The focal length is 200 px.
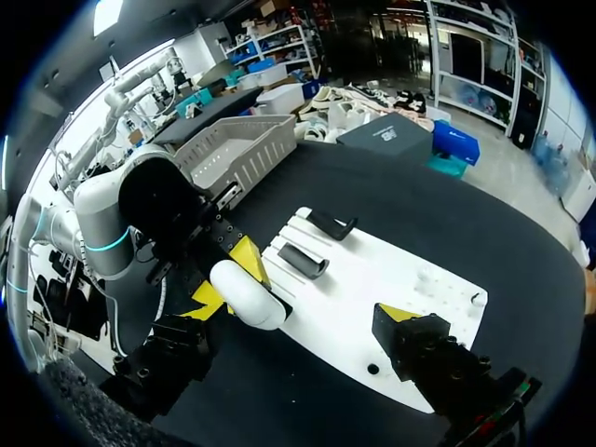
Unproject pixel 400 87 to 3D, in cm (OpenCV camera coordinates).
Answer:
(165.1, -245.6, 228.7)

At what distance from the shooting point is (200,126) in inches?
36.49

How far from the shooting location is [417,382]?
51 mm

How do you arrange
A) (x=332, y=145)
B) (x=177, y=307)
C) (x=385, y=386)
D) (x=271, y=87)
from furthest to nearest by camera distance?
(x=271, y=87) → (x=332, y=145) → (x=177, y=307) → (x=385, y=386)

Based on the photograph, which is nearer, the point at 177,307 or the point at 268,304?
the point at 268,304

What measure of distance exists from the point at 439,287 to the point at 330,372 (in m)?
0.156

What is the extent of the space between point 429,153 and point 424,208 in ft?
1.783

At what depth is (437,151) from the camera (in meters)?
0.912

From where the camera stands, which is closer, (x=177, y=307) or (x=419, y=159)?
(x=177, y=307)

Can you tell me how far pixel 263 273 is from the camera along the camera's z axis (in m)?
0.141

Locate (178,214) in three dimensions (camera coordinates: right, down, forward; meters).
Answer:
(-0.120, -0.019, 0.163)

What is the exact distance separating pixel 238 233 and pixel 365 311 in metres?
0.153

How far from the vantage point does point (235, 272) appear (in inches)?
4.51

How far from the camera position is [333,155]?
374 millimetres

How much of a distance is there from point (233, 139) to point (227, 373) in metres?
0.631

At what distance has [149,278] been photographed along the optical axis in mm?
149

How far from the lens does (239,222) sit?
1.100 feet

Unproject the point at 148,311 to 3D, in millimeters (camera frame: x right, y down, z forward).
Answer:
(-306, 155, 281)

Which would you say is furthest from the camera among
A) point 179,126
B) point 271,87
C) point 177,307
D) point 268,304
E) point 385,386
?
point 271,87

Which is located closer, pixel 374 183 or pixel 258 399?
pixel 258 399

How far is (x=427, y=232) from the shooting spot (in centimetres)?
23.1

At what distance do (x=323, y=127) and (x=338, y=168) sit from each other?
2.008ft

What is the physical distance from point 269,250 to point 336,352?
6.38 inches
